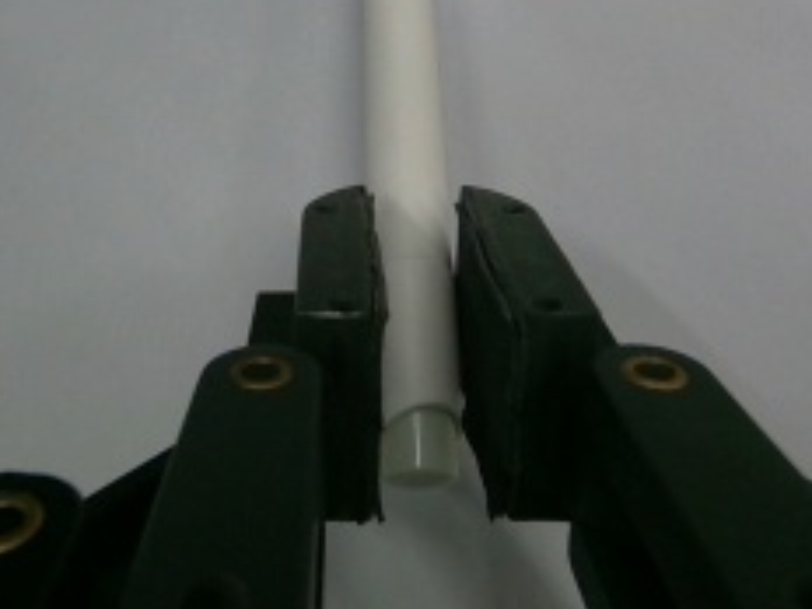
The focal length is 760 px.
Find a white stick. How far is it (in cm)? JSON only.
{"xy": [404, 106], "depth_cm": 10.8}
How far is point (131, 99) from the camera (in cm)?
13.9
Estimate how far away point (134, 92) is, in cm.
14.0
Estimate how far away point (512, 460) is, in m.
0.076
